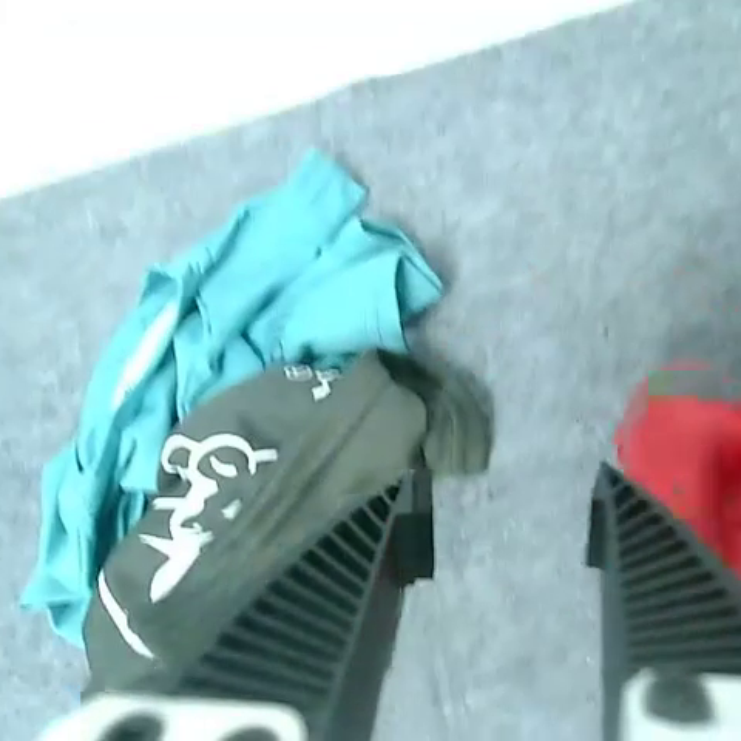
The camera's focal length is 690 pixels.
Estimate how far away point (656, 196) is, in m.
0.372
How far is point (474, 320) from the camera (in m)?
0.374
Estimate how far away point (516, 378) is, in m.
0.358
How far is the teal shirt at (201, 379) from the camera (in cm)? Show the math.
Physical size ≈ 23.0 cm
Opposite edges: (40, 525), (373, 224)
Size in pixels = √((373 - 40)² + (525 - 224)²) = 449 px
Depth = focal length · physical size / size in pixels = 690 · 23.0 / 449 = 35.3 cm
